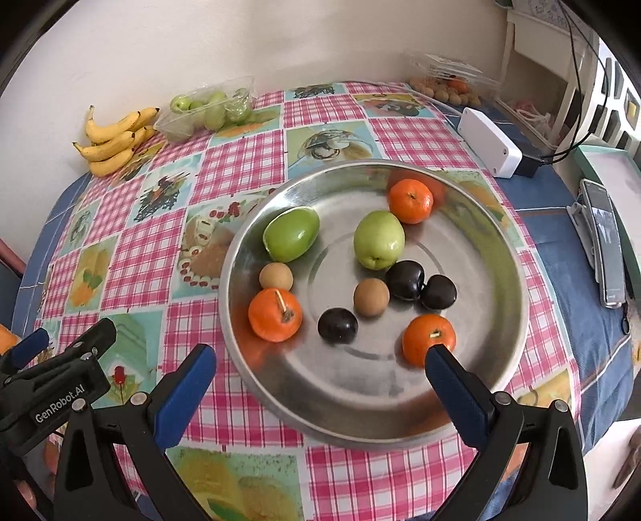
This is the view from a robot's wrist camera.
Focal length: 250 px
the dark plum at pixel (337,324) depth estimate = 15.8 centimetres
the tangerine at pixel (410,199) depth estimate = 18.6 centimetres
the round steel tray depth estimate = 15.4 centimetres
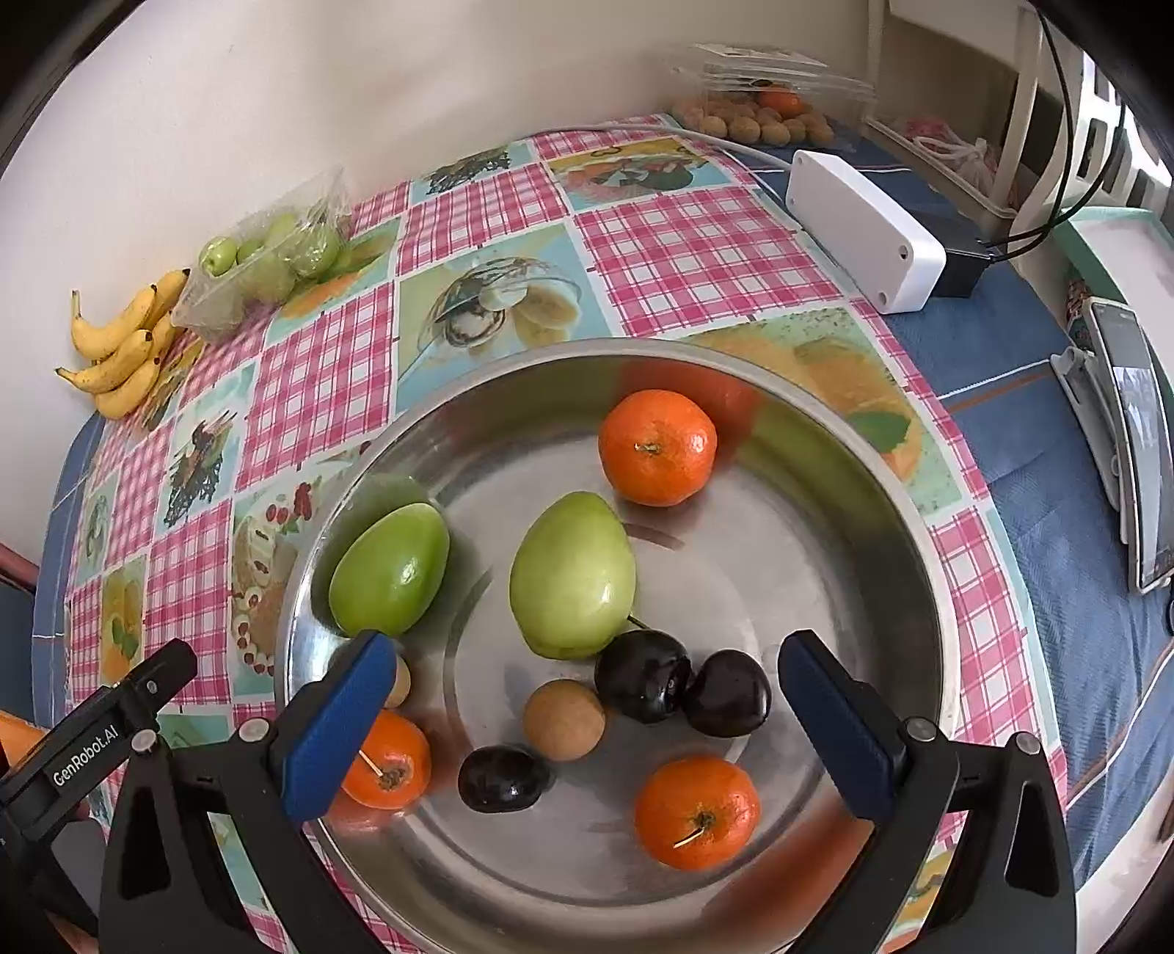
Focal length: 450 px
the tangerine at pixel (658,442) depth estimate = 13.9 centimetres
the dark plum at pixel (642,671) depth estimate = 12.3 centimetres
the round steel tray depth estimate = 14.7 centimetres
